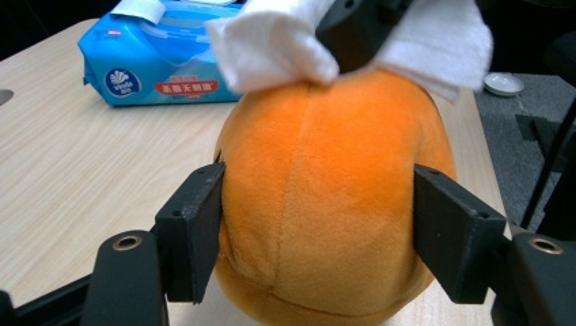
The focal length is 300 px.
Query: How far into the scene is the spot at pixel (122,147), counting from the camera (mm)?
Result: 264
Query: 200 mm: is the ball @ (319,169) farther than that from the camera?
Result: no
Query: Which is closer to the camera if you compare the spot at pixel (444,69) and the wipe @ (272,46)?
Result: wipe @ (272,46)
Query: What distance is the spot at pixel (481,53) from the camera at (mm)?
Result: 109
